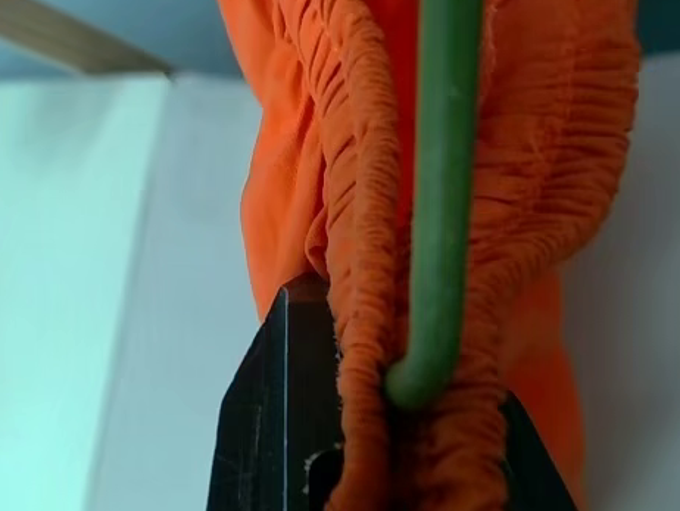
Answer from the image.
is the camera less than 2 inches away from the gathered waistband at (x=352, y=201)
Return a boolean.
False

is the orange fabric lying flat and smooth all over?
no, parts of it are bunched into lots of small gathers.

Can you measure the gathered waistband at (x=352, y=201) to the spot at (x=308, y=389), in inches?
0.9 inches.

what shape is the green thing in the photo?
it's a long, straight rod with a slight bend and a rounded tip at the bottom.

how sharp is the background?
pretty soft and blurry

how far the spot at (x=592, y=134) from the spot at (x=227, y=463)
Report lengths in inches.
2.5 inches.

